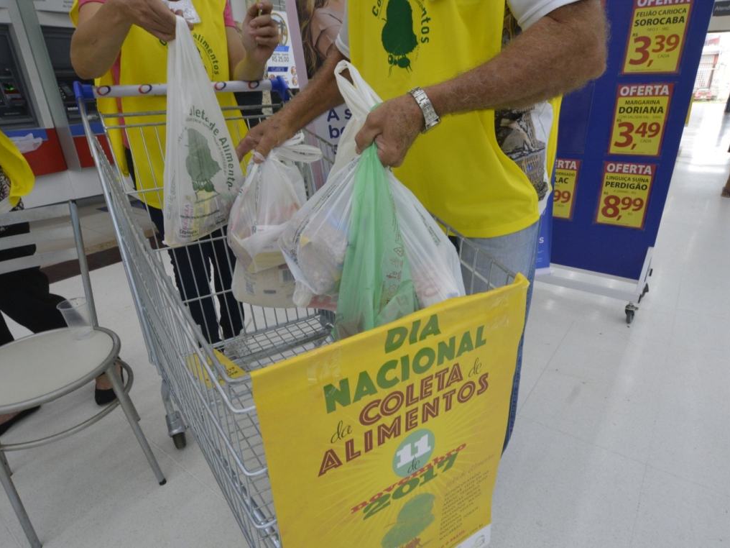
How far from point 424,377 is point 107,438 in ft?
5.29

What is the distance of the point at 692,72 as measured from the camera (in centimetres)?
186

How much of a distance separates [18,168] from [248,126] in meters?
0.91

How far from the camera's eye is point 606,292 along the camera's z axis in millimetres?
2368

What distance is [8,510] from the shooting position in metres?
1.46

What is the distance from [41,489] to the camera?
60.2 inches

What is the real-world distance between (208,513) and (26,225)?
1.26 meters

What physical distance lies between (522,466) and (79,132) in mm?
5260

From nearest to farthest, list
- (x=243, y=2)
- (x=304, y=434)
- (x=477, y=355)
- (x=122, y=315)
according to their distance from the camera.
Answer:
(x=304, y=434)
(x=477, y=355)
(x=122, y=315)
(x=243, y=2)

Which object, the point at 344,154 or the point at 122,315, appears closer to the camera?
the point at 344,154

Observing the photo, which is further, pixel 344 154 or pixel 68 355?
pixel 68 355

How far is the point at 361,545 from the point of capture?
736 millimetres

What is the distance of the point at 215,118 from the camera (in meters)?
1.08

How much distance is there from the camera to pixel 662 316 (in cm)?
228

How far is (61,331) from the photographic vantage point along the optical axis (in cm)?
148

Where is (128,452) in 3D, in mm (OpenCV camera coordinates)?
(-892, 675, 1652)

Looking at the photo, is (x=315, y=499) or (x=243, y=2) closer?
(x=315, y=499)

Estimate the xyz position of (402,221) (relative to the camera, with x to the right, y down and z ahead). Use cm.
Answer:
(7, -9, 75)

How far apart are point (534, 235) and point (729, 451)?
1196 mm

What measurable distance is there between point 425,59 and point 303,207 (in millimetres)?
393

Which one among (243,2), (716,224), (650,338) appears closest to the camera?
(650,338)

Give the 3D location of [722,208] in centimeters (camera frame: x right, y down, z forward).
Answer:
(358, -66, 411)

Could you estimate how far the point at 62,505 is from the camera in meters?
1.46
